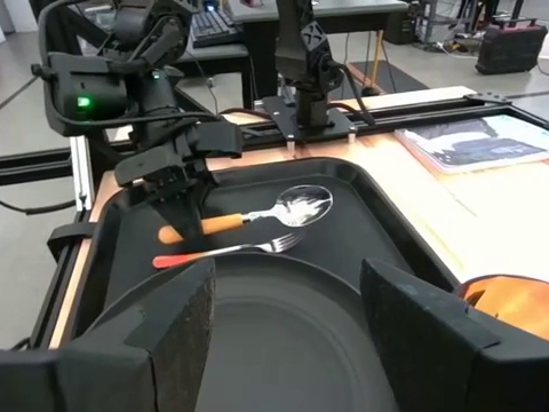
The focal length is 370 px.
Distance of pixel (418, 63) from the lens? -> Depth: 396.3 centimeters.
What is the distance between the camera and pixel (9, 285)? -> 149.5 centimeters.
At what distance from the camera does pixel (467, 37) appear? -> Close to 429.0 centimeters.
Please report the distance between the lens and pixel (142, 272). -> Roughly 39.7 centimeters from the viewpoint.
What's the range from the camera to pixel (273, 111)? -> Its depth is about 69.8 centimeters.
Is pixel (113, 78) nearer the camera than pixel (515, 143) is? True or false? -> True.
